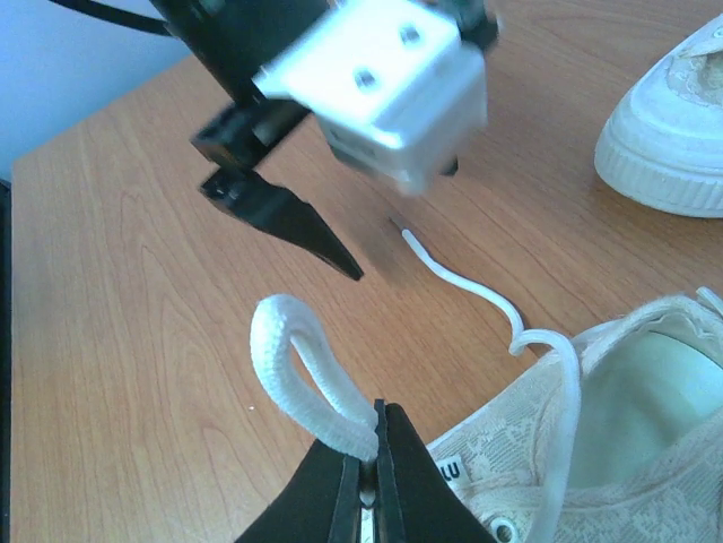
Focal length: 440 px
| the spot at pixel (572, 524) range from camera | 123 millimetres |
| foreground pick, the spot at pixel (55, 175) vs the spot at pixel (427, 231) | the spot at pixel (427, 231) |
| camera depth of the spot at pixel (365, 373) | 237 millimetres |
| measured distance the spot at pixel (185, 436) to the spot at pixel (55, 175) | 370 millimetres |
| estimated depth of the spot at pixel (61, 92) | 532 millimetres |
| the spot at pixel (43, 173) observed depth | 479 millimetres |
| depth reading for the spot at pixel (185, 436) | 248 millimetres |
